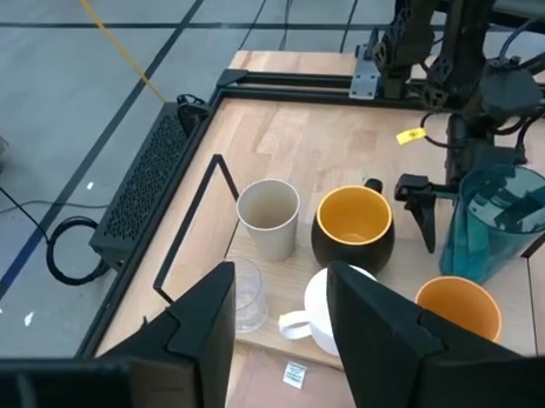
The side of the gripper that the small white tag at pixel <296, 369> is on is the right.
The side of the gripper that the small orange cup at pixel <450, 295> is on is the right.
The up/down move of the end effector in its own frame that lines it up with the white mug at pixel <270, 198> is 10 centimeters down.
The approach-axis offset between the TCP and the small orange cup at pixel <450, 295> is 26 centimeters.
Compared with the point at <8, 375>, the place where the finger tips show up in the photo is higher.
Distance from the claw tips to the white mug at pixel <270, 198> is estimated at 42 centimeters.
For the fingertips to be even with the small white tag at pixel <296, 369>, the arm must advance 31 centimeters.
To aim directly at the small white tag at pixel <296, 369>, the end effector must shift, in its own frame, down.
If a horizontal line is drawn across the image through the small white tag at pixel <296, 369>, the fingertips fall above it.
